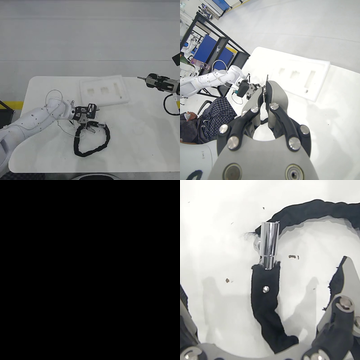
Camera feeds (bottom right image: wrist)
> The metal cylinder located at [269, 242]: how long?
Around 4.8 centimetres, longest side.
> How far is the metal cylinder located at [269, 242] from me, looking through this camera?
About 16.8 centimetres from the camera.
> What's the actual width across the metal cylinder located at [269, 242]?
Something like 1.8 centimetres.
